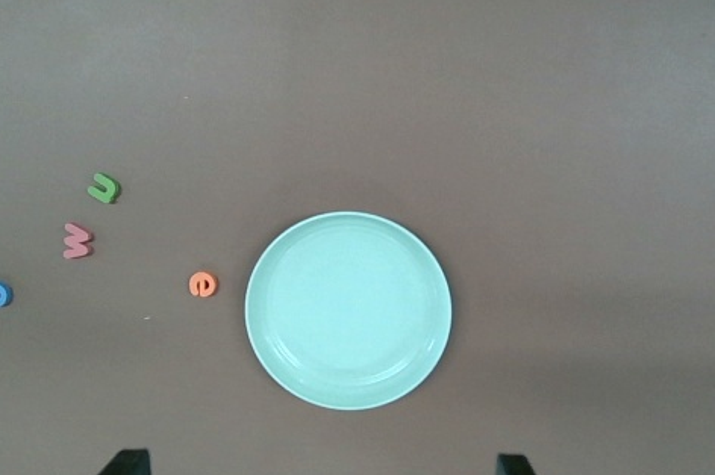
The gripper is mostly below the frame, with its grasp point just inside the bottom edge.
Operator: From the wrist camera view, how far is the blue plate at (349, 297) from the fingertips? Use a full sentence.
Robot: The distance separating the blue plate at (349, 297) from the fingertips is 41.8 cm.
